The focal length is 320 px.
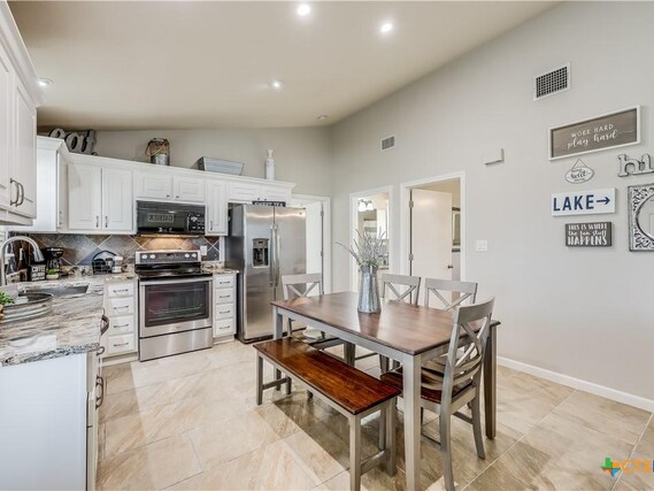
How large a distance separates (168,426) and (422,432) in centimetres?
176

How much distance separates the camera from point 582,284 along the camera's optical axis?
273 cm

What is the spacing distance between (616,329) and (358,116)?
4213 mm

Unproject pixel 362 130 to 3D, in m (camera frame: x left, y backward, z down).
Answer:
(-0.57, -5.03, -1.83)

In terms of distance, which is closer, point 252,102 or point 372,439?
point 372,439

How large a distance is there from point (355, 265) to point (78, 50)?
4.12 m

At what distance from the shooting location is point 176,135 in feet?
14.4

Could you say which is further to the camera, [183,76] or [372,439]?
[183,76]

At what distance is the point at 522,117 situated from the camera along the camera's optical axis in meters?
3.09

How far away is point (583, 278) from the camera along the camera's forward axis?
2.72 meters

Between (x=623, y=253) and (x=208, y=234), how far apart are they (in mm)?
4313

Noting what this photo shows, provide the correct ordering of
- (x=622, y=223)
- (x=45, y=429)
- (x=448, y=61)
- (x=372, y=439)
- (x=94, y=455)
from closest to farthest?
(x=45, y=429) < (x=94, y=455) < (x=372, y=439) < (x=622, y=223) < (x=448, y=61)

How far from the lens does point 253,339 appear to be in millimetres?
4118

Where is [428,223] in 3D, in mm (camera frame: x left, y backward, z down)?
(-1444, -4493, -311)

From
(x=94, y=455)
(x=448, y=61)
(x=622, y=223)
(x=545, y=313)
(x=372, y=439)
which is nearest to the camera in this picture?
(x=94, y=455)

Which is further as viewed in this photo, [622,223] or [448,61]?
[448,61]

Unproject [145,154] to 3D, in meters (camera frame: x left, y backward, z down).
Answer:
(2.35, -4.14, -1.18)

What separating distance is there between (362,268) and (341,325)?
53 centimetres

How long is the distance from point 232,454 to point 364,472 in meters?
0.84

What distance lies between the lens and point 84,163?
3.47 metres

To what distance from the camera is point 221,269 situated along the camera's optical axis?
14.6ft

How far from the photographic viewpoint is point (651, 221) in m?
2.37

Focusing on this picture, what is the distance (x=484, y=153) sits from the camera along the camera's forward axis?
11.0 ft
